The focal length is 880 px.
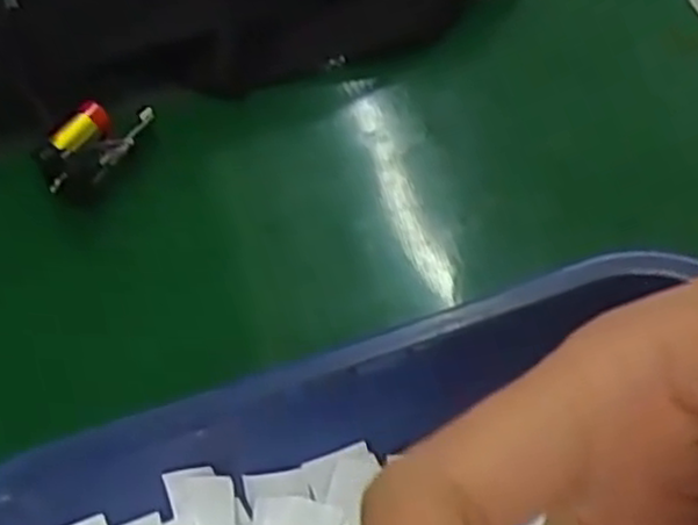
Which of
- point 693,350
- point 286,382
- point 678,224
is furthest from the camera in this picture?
point 678,224

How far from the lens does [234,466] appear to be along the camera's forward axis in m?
0.265

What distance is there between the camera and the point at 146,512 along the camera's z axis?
0.267 meters

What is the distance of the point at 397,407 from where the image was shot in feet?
0.866

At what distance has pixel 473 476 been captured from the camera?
126 millimetres

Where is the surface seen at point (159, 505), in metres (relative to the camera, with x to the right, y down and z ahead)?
(-0.057, 0.073, 0.266)

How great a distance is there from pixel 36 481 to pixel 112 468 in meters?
0.022

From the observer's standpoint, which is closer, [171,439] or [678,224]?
[171,439]

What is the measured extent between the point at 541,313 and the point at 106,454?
13.6 cm

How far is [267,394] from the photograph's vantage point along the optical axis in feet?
0.857

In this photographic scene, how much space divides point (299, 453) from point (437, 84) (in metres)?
0.179

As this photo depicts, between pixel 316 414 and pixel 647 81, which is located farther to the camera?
pixel 647 81

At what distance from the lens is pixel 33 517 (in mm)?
262

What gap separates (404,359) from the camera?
262 millimetres

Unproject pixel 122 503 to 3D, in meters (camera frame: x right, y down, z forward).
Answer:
(-0.068, 0.072, 0.265)

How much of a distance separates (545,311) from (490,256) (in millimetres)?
70

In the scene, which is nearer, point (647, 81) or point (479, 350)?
point (479, 350)

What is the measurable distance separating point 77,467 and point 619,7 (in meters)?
0.289

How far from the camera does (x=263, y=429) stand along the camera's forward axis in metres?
0.263

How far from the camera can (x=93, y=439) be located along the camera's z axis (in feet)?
0.862

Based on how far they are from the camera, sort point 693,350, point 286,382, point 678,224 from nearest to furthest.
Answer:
1. point 693,350
2. point 286,382
3. point 678,224

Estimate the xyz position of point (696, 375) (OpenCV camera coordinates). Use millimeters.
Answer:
(53, 17, 134)

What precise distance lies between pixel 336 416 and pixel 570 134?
15.6cm
